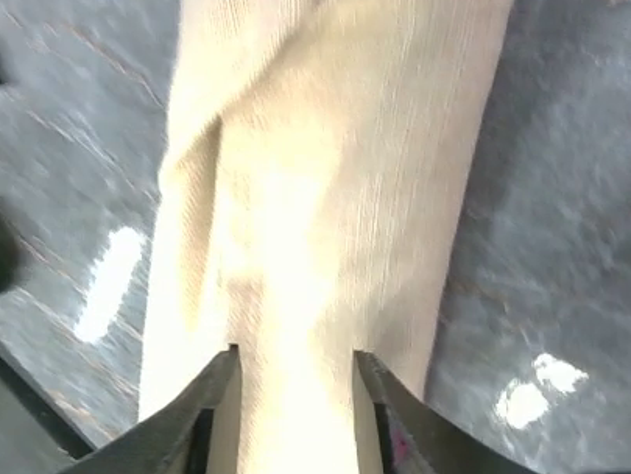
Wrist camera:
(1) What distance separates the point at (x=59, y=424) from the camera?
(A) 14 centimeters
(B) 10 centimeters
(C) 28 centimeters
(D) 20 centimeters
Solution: C
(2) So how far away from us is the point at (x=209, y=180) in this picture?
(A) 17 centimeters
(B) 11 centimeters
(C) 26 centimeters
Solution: A
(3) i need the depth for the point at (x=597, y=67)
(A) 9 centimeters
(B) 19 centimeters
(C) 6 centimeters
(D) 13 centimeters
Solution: D
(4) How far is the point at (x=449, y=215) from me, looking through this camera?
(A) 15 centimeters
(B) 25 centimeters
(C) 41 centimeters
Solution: A
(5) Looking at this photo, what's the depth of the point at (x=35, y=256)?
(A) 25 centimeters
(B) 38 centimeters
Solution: A
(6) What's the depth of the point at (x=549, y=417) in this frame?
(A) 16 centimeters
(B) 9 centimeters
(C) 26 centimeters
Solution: A
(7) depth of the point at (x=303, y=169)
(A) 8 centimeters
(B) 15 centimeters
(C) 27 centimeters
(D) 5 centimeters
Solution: B
